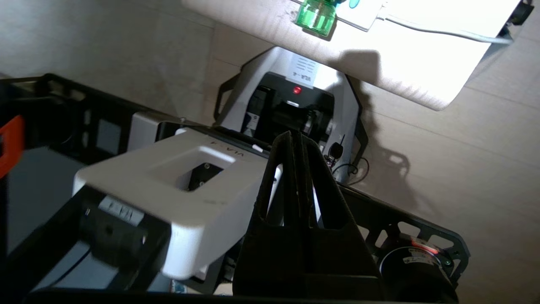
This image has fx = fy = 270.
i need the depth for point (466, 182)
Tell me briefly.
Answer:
42.6 inches, roughly.
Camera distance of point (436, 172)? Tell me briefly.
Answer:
Somewhere near 43.6 inches.
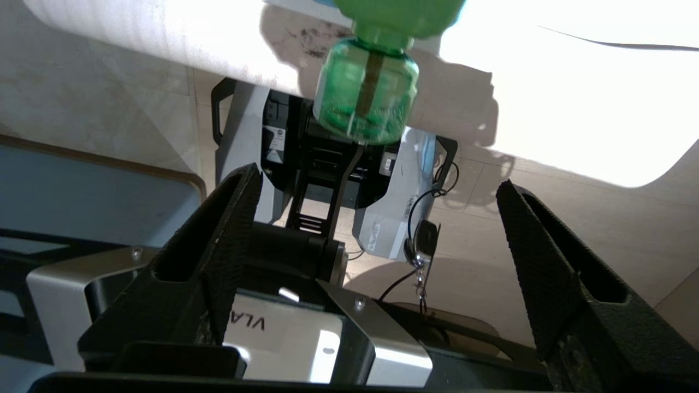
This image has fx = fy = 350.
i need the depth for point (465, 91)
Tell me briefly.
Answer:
9.1 inches, roughly.
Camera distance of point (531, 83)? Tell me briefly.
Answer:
Somewhere near 8.8 inches.
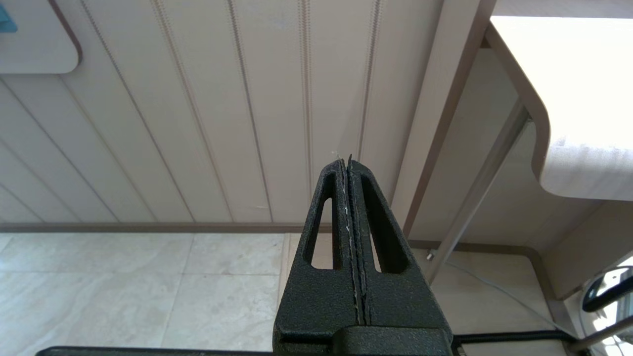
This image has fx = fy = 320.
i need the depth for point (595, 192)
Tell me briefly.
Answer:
10.8 inches, roughly.
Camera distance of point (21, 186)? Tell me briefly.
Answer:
Somewhere near 34.5 inches.
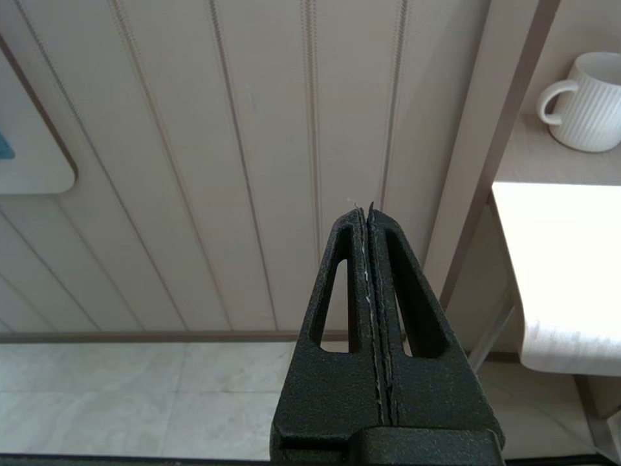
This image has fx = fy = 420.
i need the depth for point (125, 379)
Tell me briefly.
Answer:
43.5 inches, roughly.
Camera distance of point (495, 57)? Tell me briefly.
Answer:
Somewhere near 18.1 inches.
